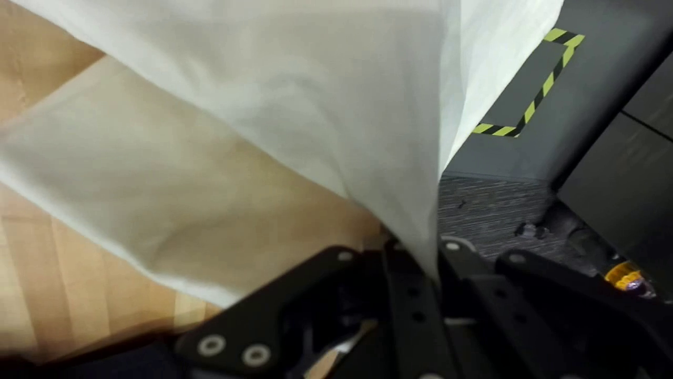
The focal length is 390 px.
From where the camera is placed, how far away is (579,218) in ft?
6.011

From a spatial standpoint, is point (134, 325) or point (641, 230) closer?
point (134, 325)

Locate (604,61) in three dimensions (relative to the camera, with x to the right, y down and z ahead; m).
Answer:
(1.054, -0.503, 1.519)

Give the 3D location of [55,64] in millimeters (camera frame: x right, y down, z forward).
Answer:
(-145, -65, 199)

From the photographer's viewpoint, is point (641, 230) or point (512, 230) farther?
point (512, 230)

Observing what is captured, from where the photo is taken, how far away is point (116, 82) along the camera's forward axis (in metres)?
0.203

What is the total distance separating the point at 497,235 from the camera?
2004 mm

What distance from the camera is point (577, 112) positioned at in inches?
64.68

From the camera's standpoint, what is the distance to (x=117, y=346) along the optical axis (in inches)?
13.93

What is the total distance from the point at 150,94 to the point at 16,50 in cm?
6.4

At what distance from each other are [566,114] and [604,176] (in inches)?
14.17

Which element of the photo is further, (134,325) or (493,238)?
(493,238)

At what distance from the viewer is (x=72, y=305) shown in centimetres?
30.7

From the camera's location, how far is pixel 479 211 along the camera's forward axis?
6.016 feet

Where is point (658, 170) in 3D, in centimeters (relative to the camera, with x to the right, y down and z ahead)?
(130.4, -7.8, 156.5)

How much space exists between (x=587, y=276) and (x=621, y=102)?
202.0 cm

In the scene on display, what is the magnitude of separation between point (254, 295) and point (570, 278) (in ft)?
0.290

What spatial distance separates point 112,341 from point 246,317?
0.333 metres

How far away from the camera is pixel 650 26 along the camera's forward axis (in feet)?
4.864

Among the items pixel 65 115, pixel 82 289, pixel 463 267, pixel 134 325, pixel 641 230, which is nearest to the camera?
pixel 463 267

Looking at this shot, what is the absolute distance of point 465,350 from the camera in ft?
0.279

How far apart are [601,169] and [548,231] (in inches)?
15.65

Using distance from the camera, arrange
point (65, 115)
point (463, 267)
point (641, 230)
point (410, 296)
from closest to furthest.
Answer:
point (410, 296) → point (463, 267) → point (65, 115) → point (641, 230)
